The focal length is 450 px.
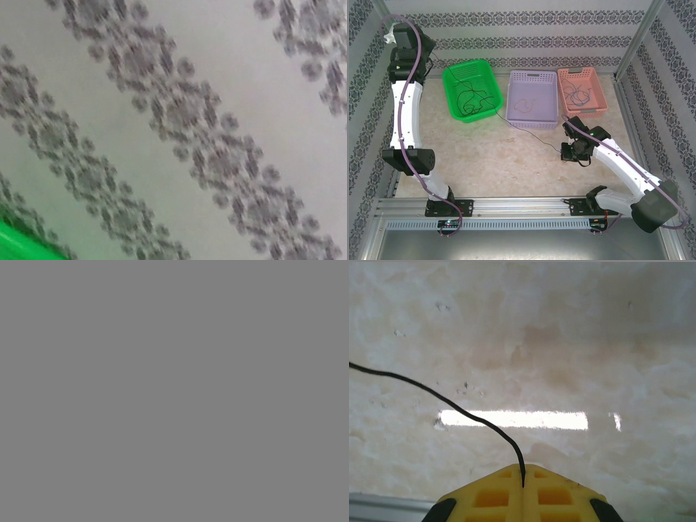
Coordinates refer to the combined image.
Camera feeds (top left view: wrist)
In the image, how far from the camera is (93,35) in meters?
0.390

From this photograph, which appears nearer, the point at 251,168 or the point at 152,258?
the point at 251,168

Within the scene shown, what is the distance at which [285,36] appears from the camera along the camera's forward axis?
1.132 feet

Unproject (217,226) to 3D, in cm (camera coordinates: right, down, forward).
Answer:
(4.3, 9.5, 43.8)

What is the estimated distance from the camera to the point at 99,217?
0.480 m

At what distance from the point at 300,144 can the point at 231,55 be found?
0.306ft

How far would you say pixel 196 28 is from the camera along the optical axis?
361mm

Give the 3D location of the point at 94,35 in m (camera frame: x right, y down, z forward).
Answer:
(-0.070, -0.083, 0.390)

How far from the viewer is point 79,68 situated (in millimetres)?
408

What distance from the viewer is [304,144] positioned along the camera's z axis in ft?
1.235

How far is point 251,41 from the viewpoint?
353mm

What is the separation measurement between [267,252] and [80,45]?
10.40 inches

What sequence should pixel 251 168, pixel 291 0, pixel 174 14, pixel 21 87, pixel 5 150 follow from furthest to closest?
pixel 5 150 > pixel 21 87 > pixel 251 168 > pixel 174 14 > pixel 291 0

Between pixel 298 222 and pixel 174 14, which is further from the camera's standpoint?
pixel 298 222

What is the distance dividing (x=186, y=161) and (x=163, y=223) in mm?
81

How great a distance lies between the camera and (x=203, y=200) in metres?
0.430

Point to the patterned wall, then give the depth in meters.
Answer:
[283, 53], 0.350 meters

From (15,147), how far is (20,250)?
4.65 inches
